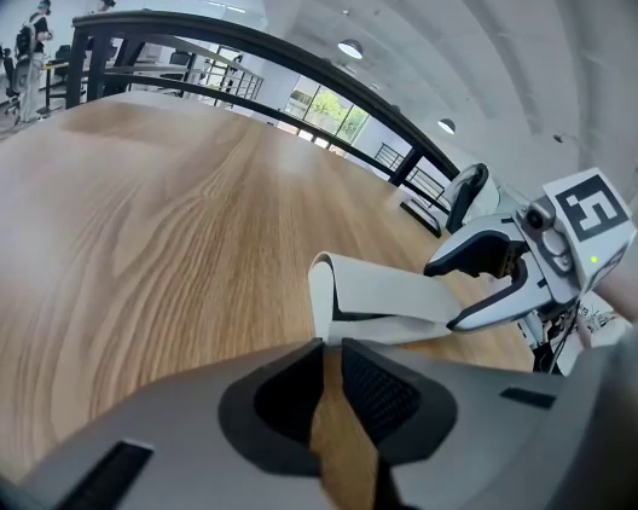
Query: How much extra distance from the camera does pixel (x=220, y=134) have compared with pixel (x=441, y=297)?
Result: 11.6 cm
Query: Pixel (x=282, y=335) or pixel (x=279, y=177), which one's closer?
Result: Pixel (x=282, y=335)
Query: Work out how far pixel (x=448, y=268) is from the camera's viewpoint.
Result: 17.4 cm
Query: From the camera's viewpoint, is pixel (x=358, y=274) closer in than pixel (x=464, y=102)?
Result: Yep
